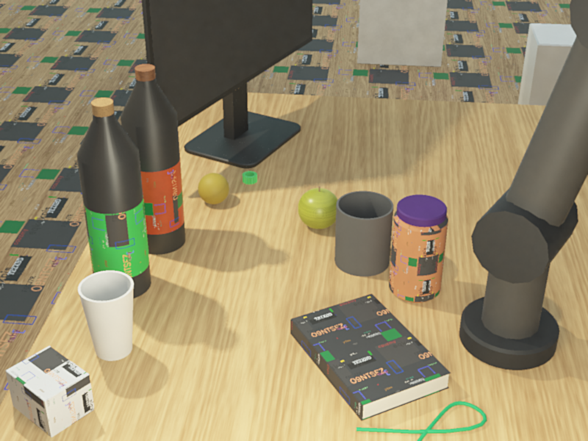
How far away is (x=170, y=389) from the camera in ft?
3.947

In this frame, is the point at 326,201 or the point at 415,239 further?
the point at 326,201

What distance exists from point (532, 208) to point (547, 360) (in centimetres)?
24.7

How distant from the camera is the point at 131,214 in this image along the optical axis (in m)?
1.307

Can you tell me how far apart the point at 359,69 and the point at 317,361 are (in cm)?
300.4

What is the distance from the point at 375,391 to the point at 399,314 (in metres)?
0.207

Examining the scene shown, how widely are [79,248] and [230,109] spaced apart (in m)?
1.195

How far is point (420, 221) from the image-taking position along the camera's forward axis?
4.241 feet

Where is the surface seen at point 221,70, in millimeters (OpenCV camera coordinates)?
(-137, -284, 1693)

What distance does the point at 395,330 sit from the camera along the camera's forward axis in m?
1.270

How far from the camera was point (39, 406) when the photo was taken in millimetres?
1111

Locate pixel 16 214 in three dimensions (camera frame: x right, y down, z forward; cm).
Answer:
(-92.4, -1.8, 298.0)

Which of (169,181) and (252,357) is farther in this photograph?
(169,181)

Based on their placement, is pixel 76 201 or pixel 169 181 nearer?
pixel 169 181

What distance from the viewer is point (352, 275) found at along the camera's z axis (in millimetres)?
1433

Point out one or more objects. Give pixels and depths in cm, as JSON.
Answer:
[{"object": "cup", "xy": [109, 314], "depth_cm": 120.0}]

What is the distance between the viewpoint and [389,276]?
143.1 centimetres

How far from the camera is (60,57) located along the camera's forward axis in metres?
4.202
